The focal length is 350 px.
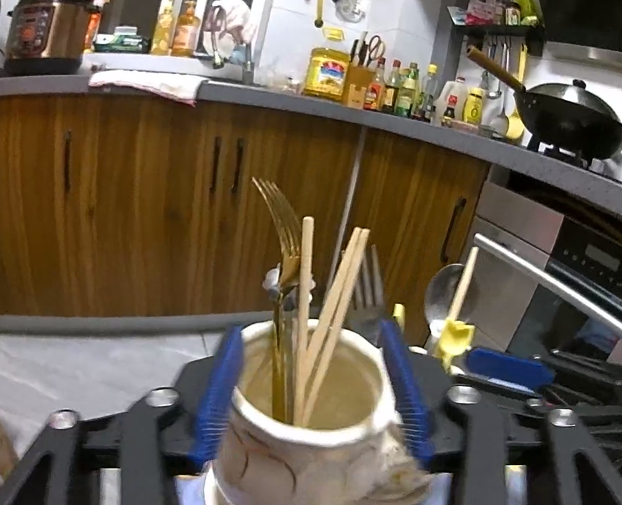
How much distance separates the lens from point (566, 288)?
1.487ft

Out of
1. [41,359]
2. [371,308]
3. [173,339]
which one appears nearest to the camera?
[371,308]

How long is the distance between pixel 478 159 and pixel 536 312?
335 millimetres

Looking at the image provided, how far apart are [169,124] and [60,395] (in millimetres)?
801

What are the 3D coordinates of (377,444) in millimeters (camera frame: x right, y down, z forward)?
(33, 97, 156)

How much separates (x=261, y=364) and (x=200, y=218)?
832 mm

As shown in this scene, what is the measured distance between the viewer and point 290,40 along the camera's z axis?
1298 mm

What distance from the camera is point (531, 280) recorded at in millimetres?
557

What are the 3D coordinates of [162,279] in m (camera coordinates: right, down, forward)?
(-0.442, 0.083, 0.982)

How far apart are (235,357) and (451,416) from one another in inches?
2.55

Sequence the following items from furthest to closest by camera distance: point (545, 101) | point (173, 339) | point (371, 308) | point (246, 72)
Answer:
1. point (246, 72)
2. point (173, 339)
3. point (545, 101)
4. point (371, 308)

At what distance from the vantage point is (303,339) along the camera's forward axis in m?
0.18

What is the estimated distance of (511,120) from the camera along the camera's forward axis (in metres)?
1.08

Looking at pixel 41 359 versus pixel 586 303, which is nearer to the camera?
pixel 586 303

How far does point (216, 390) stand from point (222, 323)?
1115 mm

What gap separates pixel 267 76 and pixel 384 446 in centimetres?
134.5

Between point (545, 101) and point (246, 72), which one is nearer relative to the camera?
point (545, 101)

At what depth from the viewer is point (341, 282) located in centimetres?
18.4

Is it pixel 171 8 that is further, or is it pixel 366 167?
pixel 171 8

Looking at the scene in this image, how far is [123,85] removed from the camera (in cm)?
67.4

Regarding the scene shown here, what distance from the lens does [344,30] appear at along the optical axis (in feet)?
4.41

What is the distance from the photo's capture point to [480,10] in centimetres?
103.8

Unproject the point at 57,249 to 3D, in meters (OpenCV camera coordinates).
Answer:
(-0.709, -0.005, 0.796)
